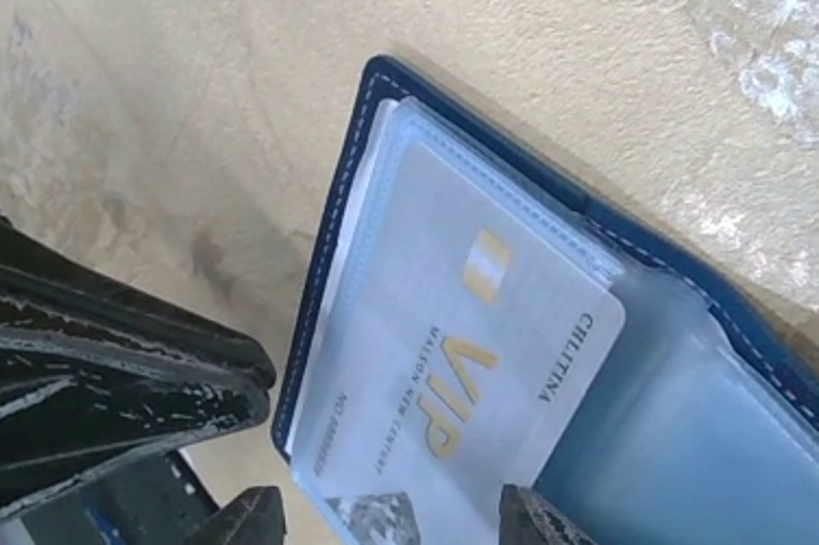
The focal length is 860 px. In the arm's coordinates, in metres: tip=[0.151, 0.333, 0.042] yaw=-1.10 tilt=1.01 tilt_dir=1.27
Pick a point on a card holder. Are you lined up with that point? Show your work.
Card holder: pixel (746, 500)
Where the gripper would land, going straight down: (460, 483)
Offset right in the image ≈ 0.056 m
Offset up in the image ≈ 0.014 m
Image right, in the arm's axes = (cos(yaw), sin(yaw)) = (cos(-1.10), sin(-1.10)) = (0.454, -0.891)
Image up, in the arm's axes = (-sin(yaw), cos(yaw)) = (0.891, 0.454)
Move = offset right · image right + offset up · image up = 0.056 · (0.454, -0.891) + 0.014 · (0.891, 0.454) = (0.038, -0.044) m
New position = tip + move = (0.151, 0.333) + (0.038, -0.044) = (0.189, 0.289) m
Distance to move = √(0.038² + (-0.044)²) = 0.058 m
Lined up (within 0.02 m)? 0.058 ≥ 0.02, so no
